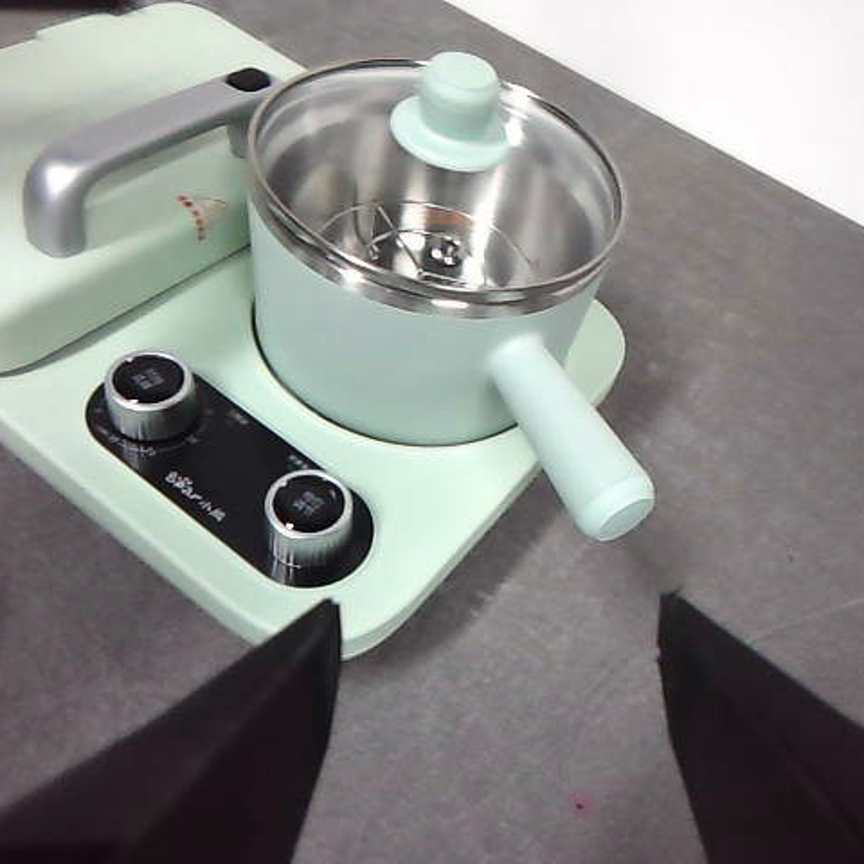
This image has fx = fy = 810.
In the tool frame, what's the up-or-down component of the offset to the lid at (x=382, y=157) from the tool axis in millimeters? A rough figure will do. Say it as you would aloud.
Up fifty-three millimetres
